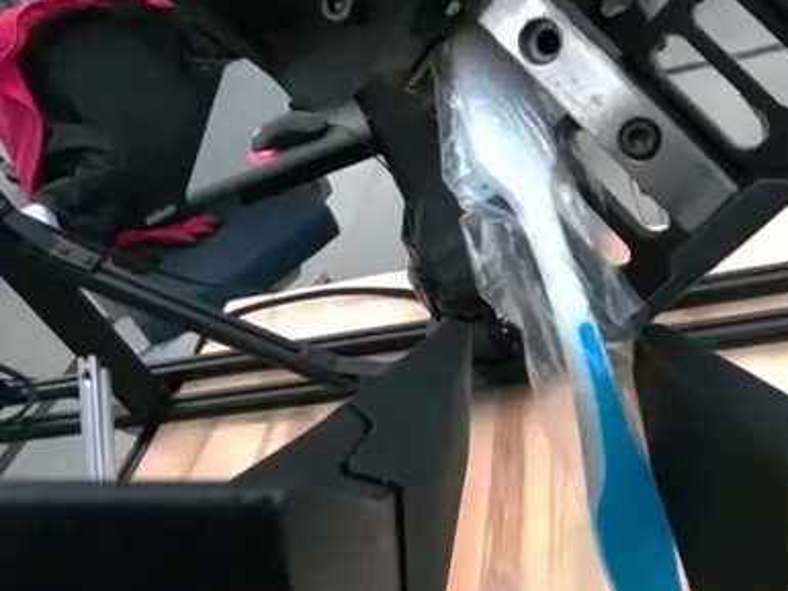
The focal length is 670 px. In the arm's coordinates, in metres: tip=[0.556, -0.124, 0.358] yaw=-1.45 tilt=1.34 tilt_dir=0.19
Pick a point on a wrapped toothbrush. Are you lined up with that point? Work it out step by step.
Wrapped toothbrush: pixel (543, 303)
Spot straight below the gripper: (555, 347)
Gap right in the image ≈ 0.000 m
Gap up in the image ≈ 0.001 m
Image right, in the arm's axes = (cos(yaw), sin(yaw)) = (cos(-1.45), sin(-1.45)) = (0.121, -0.993)
Image up, in the arm's axes = (-sin(yaw), cos(yaw)) = (0.993, 0.121)
Move = gap right × image right + gap up × image up = 0.000 × (0.121, -0.993) + 0.001 × (0.993, 0.121) = (0.001, 0.000) m
Goal = tip + move = (0.556, -0.124) + (0.001, 0.000) = (0.557, -0.124) m
Distance to move = √(0.001² + 0.000²) = 0.001 m
Lined up (within 0.02 m)? 0.001 < 0.02, so yes
